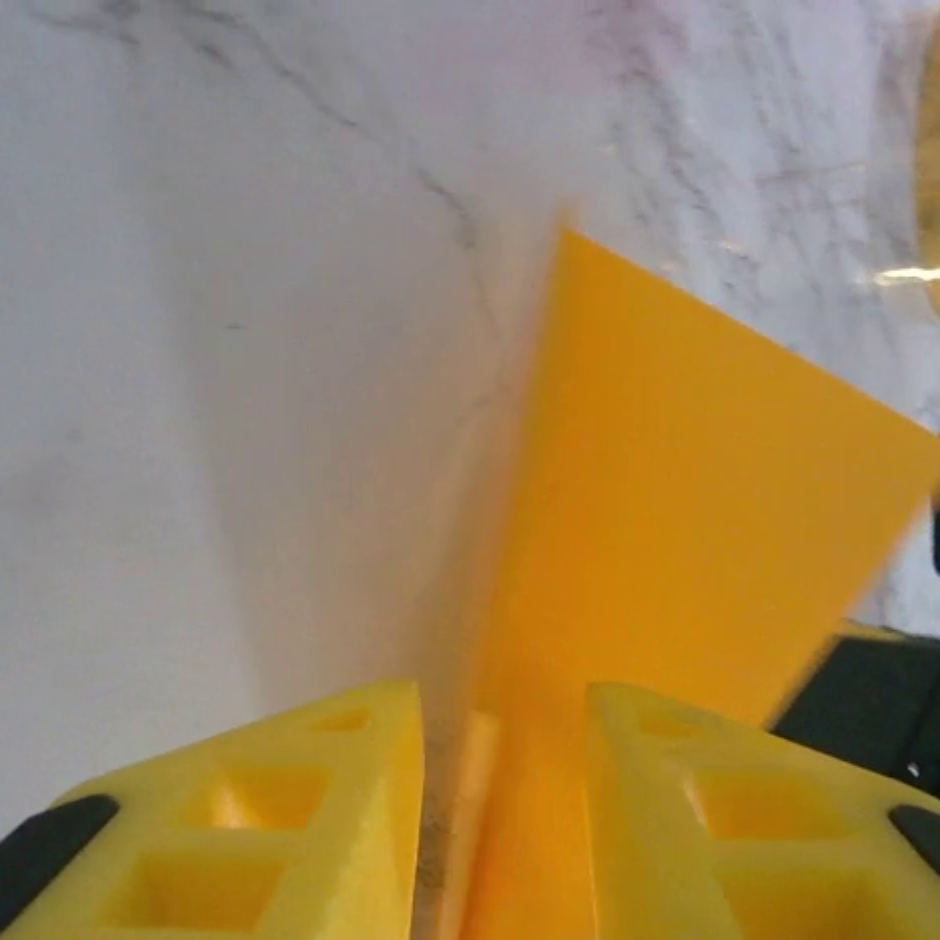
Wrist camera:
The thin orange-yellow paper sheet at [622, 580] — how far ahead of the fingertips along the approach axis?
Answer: 4.9 cm.
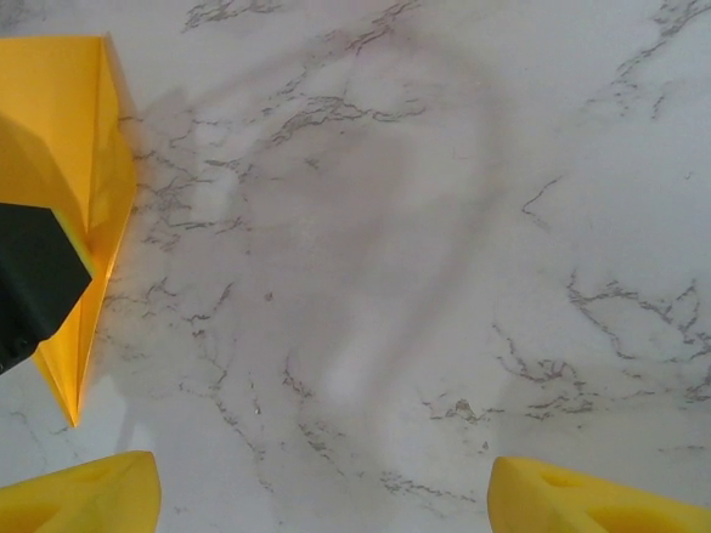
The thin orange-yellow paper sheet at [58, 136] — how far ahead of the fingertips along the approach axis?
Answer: 19.1 cm.
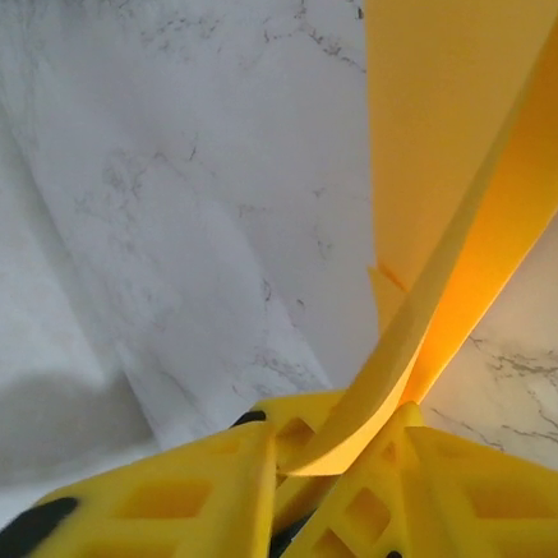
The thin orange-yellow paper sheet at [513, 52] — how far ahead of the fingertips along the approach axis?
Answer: 3.6 cm.
